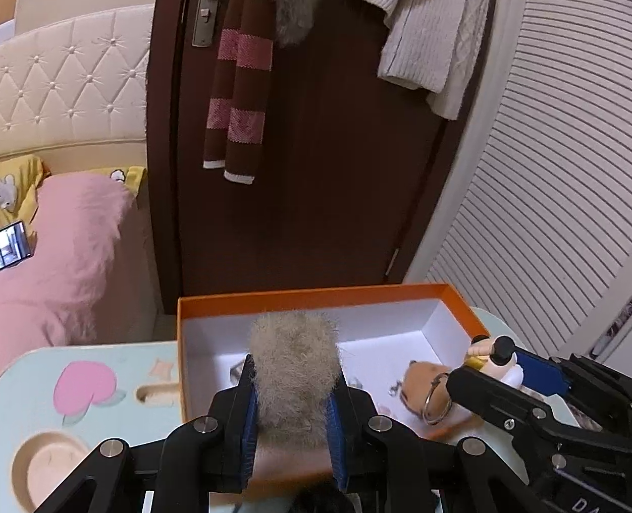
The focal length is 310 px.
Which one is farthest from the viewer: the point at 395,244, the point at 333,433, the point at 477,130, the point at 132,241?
the point at 395,244

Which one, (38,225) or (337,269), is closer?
(38,225)

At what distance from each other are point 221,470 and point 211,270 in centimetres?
87.2

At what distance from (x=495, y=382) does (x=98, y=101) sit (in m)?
0.823

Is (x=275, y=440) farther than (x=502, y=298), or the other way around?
(x=502, y=298)

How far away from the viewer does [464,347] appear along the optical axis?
25.5 centimetres

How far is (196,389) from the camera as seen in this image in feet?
0.652

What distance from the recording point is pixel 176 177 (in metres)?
0.697

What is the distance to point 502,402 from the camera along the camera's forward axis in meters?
0.102

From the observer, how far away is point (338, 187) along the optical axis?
808 mm

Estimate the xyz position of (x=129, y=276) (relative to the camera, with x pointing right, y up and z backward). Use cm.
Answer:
(-40.0, -3.7, -58.1)

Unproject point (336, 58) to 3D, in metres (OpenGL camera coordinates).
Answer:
(0.057, 0.449, -0.597)

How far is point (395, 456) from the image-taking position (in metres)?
0.061

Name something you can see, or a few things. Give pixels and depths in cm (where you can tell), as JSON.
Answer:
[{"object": "brown door", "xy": [316, 151], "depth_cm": 73.1}, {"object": "orange box", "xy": [316, 295], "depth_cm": 23.0}, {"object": "pale green table", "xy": [29, 403]}, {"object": "louvred door", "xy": [569, 176]}, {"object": "brown plush keychain", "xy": [427, 388], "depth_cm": 22.3}, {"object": "grey-beige fur pom-pom", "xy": [296, 378], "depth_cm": 8.9}]

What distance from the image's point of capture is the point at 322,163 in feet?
2.485

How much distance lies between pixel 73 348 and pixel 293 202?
665 millimetres

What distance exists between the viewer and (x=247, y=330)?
225 millimetres

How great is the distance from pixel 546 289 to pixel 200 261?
0.900 meters
